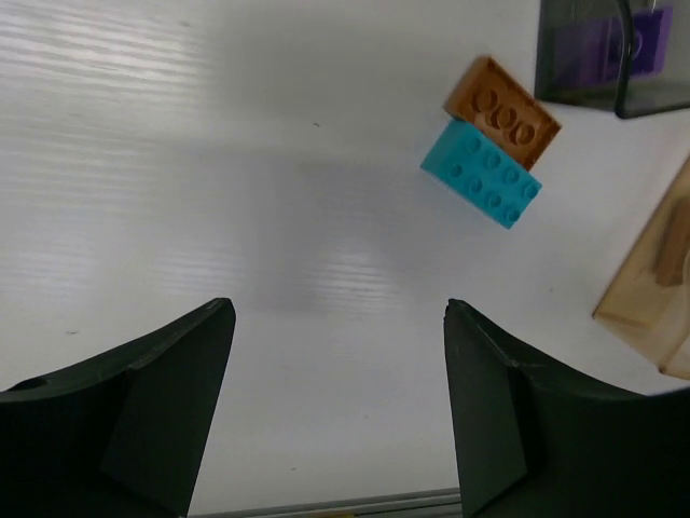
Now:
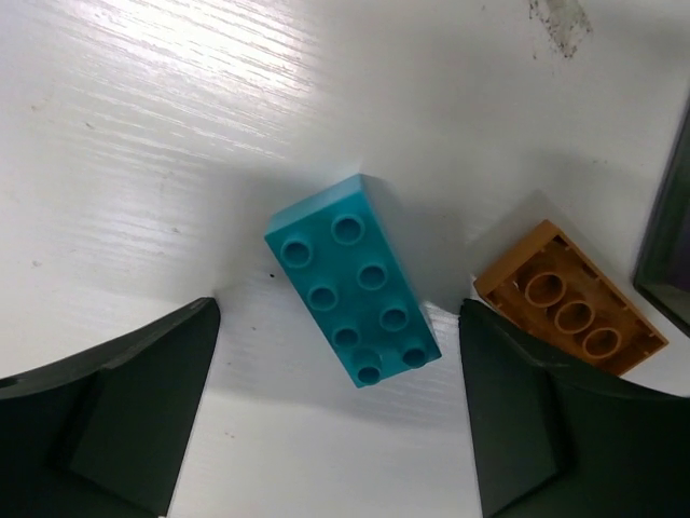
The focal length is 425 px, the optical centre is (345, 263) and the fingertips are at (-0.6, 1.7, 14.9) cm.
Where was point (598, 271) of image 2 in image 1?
[516, 81]
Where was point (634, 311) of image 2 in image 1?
[539, 106]
